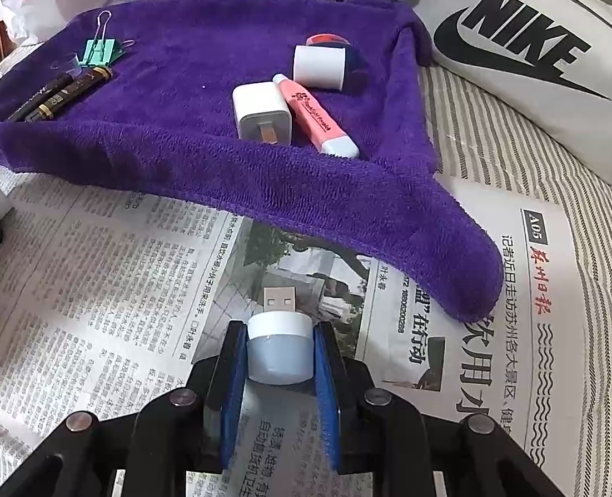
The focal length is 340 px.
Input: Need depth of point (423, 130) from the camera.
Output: 14.3 centimeters.
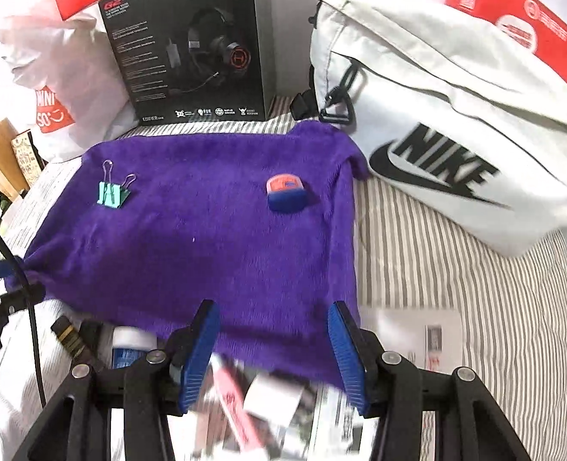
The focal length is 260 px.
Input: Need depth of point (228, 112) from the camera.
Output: 33.2 centimeters.
